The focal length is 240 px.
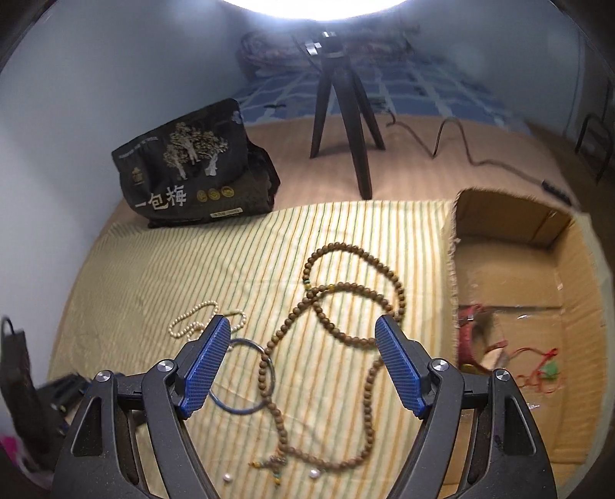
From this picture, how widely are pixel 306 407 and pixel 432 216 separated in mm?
227

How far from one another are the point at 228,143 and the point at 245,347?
20.8 centimetres

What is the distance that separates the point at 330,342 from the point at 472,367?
0.116 metres

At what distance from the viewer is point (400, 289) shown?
19.4cm

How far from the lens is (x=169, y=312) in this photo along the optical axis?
24.1 cm

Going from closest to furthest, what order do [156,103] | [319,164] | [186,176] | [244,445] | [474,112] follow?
[244,445] → [186,176] → [319,164] → [474,112] → [156,103]

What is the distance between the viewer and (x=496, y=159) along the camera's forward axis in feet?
0.870

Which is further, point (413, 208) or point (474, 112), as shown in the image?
point (474, 112)

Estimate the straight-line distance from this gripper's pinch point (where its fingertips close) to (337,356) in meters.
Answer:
0.074

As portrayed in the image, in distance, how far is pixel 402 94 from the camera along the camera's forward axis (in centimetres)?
47.3

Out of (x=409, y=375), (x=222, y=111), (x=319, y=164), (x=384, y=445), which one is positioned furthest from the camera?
(x=319, y=164)

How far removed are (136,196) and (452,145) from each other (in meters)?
0.504

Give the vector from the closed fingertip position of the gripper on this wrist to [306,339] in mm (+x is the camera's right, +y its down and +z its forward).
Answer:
(2, 35, 65)

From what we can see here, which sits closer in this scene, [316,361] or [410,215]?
[316,361]

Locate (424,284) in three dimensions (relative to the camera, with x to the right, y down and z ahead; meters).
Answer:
(0.110, 0.027, 0.194)

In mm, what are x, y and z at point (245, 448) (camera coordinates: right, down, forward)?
(-48, 165, 148)

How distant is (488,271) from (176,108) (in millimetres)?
838

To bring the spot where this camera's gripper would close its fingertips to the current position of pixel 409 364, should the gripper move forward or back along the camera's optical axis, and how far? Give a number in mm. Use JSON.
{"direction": "back", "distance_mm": 55}

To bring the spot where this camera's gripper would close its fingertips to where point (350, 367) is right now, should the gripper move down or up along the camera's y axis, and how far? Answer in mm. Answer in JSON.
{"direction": "down", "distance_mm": 53}

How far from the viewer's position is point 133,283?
0.915 feet

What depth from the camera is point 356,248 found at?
0.228 m

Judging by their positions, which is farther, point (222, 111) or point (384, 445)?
point (222, 111)

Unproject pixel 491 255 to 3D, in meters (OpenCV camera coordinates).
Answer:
(0.188, 0.000, 0.182)

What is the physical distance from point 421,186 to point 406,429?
268 mm

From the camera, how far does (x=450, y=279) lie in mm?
133

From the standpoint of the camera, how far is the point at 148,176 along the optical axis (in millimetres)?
267

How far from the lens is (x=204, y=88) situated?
649mm
